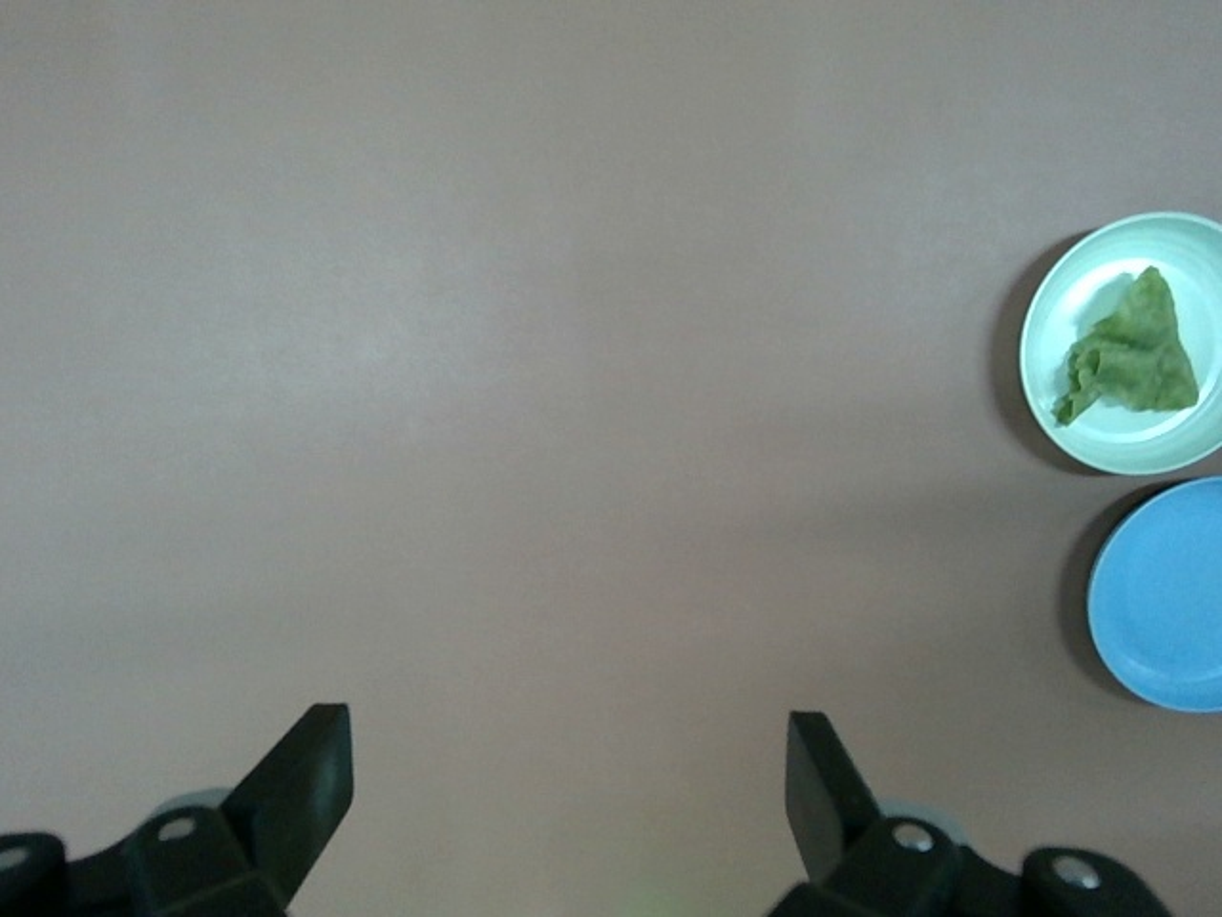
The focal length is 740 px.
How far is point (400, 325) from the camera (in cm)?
59.0
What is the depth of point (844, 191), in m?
0.57
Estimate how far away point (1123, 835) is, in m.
0.65
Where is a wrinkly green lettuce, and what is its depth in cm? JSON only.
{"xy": [1133, 354], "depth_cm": 57.4}
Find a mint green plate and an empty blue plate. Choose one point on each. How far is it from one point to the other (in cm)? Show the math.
Mint green plate: at (1169, 438), depth ≈ 58.7 cm
Empty blue plate: at (1165, 598), depth ≈ 61.2 cm
Difference across the image ≈ 13.4 cm
Depth difference = 61.2 − 58.7 = 2.5 cm
Straight-line distance = √(difference across the image² + depth difference²) = √(13.4² + 2.5²) = 13.6 cm
